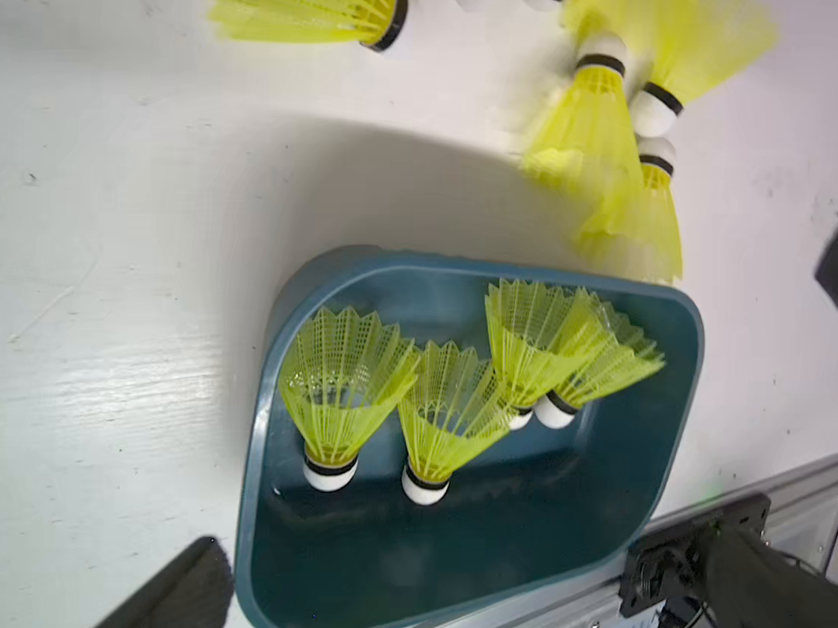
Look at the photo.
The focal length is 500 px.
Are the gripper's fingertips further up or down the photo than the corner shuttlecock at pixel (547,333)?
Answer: down
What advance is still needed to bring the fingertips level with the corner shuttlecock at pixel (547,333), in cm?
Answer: 16.0 cm
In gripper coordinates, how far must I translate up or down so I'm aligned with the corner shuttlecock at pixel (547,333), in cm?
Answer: 5.8 cm down
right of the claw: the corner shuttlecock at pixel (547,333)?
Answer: yes
